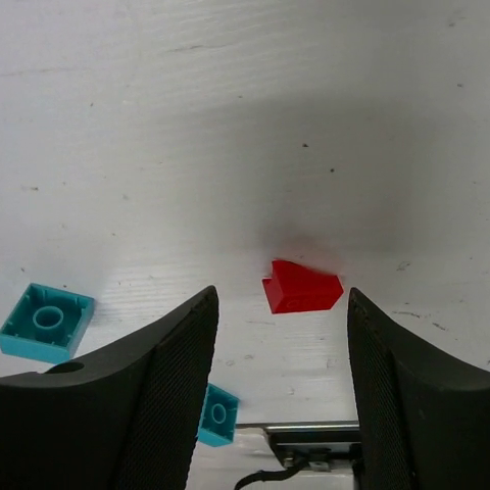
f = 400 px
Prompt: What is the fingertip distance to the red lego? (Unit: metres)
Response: 0.031 m.

